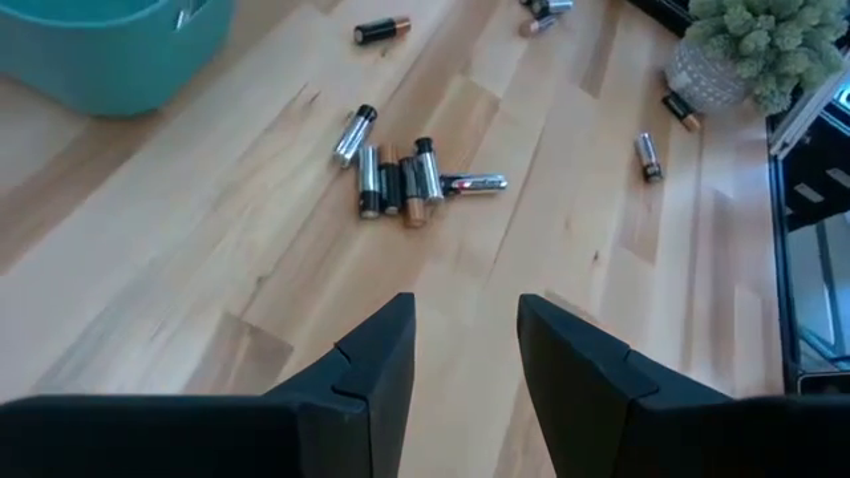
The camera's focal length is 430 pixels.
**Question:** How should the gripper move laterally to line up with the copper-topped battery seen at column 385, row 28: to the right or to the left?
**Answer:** left

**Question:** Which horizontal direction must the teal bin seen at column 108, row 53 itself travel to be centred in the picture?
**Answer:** right

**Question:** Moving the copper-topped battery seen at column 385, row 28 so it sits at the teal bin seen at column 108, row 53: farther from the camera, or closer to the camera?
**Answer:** closer

